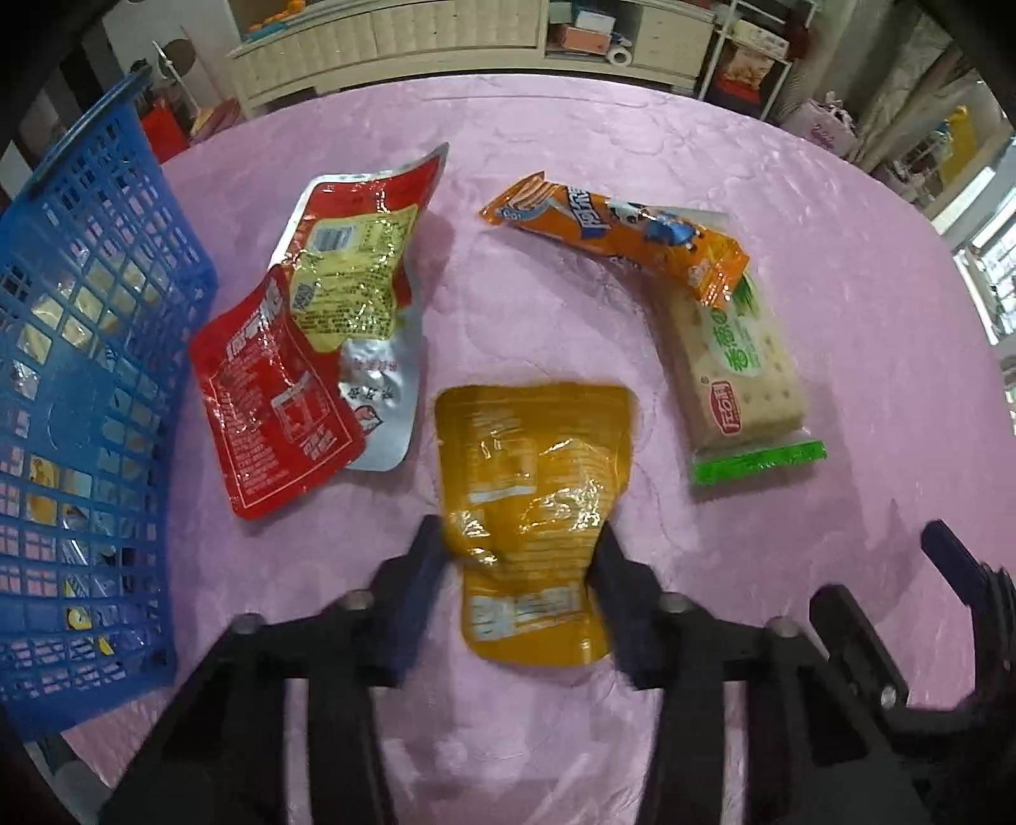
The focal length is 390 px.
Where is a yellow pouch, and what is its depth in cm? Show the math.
Pixel: (534, 469)
Edges: (442, 524), (604, 524)
Span in pixels = 604 - 442 = 162 px
True span ≈ 4.7 cm
Depth = focal length * true span / span in pixels = 390 * 4.7 / 162 = 11.3 cm
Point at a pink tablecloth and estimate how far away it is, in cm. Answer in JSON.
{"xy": [572, 126], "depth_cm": 18.2}
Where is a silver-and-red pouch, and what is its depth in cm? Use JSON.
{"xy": [355, 278], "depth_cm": 12.9}
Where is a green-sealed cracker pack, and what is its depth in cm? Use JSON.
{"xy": [736, 369], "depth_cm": 12.1}
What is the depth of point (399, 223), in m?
0.132
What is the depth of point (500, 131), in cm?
17.7
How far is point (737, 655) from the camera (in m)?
0.063
